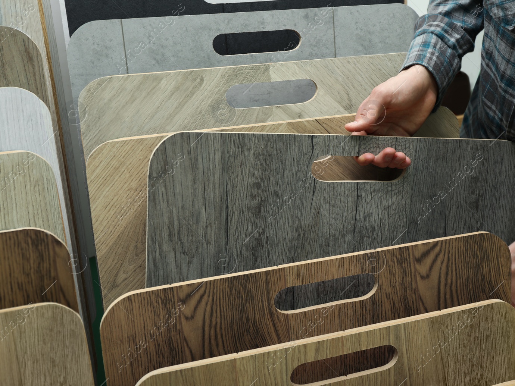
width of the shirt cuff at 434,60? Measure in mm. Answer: ~78mm
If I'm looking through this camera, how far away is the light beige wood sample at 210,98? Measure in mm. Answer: ~725mm
